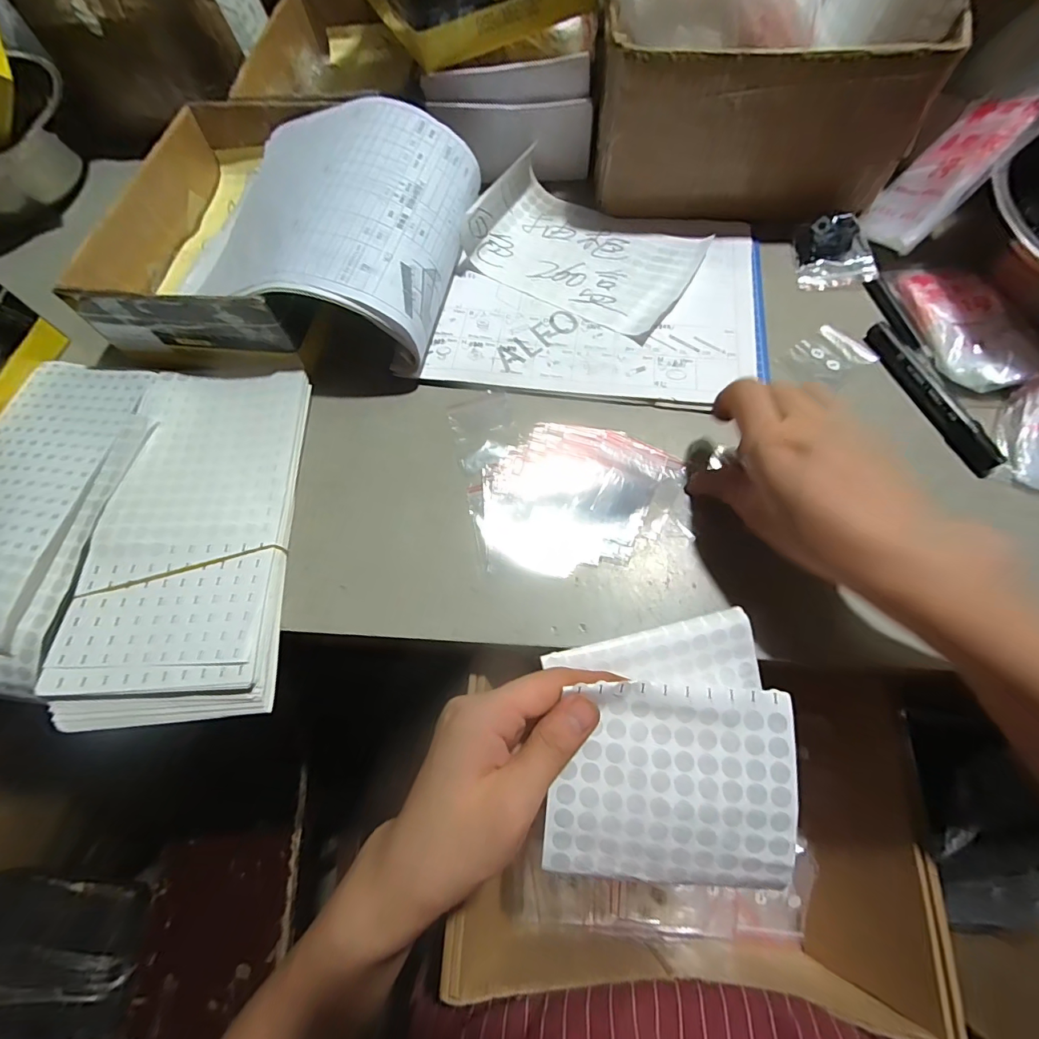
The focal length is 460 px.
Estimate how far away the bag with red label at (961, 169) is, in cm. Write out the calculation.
Endpoints: (870, 242), (1038, 87)
True size ≈ 17.9 cm
Size in the image = √((1038 − 870)² + (242 − 87)²) = 229 px
Distance = focal length × true size / size in the image = 460 × 17.9 / 229 = 36.0 cm
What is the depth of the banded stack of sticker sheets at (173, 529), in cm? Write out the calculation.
Endpoints: (194, 376), (150, 725)
True size ≈ 24.9 cm
Size in the image = √((194 − 150)² + (725 − 376)²) = 352 px
Distance = focal length × true size / size in the image = 460 × 24.9 / 352 = 32.5 cm
